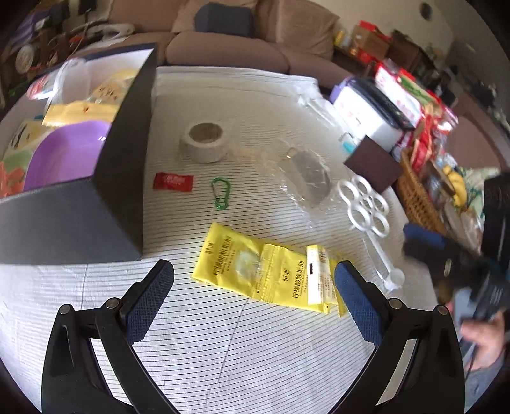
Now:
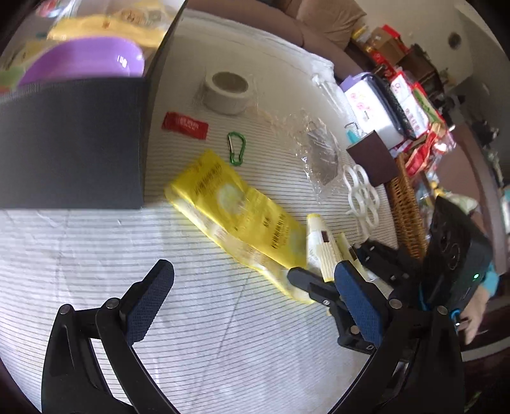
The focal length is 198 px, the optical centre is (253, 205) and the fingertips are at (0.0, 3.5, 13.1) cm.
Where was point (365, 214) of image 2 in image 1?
[371, 225]
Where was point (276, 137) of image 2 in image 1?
[260, 173]
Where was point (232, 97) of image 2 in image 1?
[209, 147]
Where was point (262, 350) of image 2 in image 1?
[265, 376]
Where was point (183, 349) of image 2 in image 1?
[186, 374]
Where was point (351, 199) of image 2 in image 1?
[352, 213]
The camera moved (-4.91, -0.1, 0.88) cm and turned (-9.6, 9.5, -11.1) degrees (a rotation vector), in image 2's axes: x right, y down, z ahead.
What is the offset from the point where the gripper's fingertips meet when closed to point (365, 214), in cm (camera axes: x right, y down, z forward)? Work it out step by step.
In image 1: (371, 225)
Lens distortion: noticeable, but triangulation still works here
Without the rotation = (371, 225) rotated by (9.6, -9.5, 11.1) degrees = (327, 209)
Shift in x = 327 − 365 = -38 px
Pixels from centre = 327 − 253 = 74 px
Depth = (focal length × move right − pixels from centre × move ahead) ÷ shift = (198 × (-4.91) − 74 × 0.88) ÷ (-38) = (-972.18 − 65.12) ÷ (-38) = -1037.3 ÷ (-38) = 27.3 cm
Right of the camera ≈ 17.5 cm
Down from the camera ≈ 1.5 cm
Offset = (right, down, depth) − fingertips = (17.5, 1.5, 27.3) − (0.0, 3.5, 13.1) = (17.5, -2.0, 14.2) cm
If I closed now, would that point be between the fingertips? no
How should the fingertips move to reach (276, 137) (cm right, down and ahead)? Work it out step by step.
In image 1: (260, 173)
Lens distortion: small
Without the rotation = (260, 173) rotated by (9.6, -9.5, 11.1) degrees = (236, 136)
Shift in x = 236 − 276 = -40 px
Pixels from centre = 236 − 253 = -17 px
Depth = (focal length × move right − pixels from centre × move ahead) ÷ shift = (198 × (-4.91) − (-17) × 0.88) ÷ (-40) = (-972.18 − (-14.96)) ÷ (-40) = -957.22 ÷ (-40) = 23.9 cm
Right of the camera ≈ 2.9 cm
Down from the camera ≈ -8.6 cm
Offset = (right, down, depth) − fingertips = (2.9, -8.6, 23.9) − (0.0, 3.5, 13.1) = (2.9, -12.1, 10.8) cm
If I closed now, would that point be between the fingertips? no
